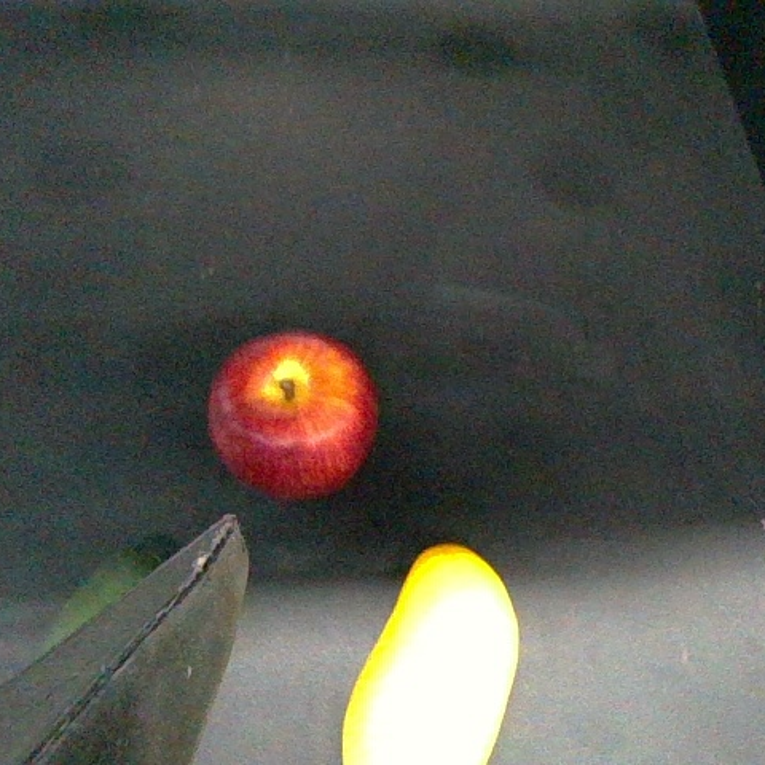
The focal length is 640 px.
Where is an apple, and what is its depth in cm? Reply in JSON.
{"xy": [295, 415], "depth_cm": 27.7}
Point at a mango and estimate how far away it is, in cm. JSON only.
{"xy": [435, 654], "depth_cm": 25.5}
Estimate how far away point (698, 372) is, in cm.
38.1
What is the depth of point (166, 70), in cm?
46.1
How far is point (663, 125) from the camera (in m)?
0.471
